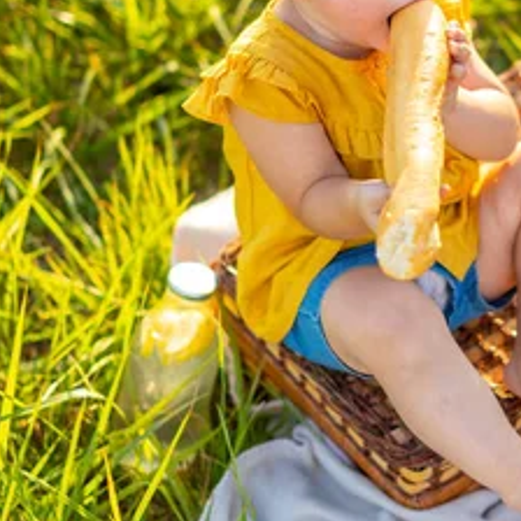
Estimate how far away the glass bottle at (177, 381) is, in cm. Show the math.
Edge pixels: (193, 261), (153, 473)
Actual span ~ 33.0 cm
Span in the image = sqrt((193 - 153)**2 + (473 - 261)**2) = 216 px
Focal length ~ 1490 px
Depth = focal length * actual span / span in the image = 1490 * 33.0 / 216 = 227.6 cm
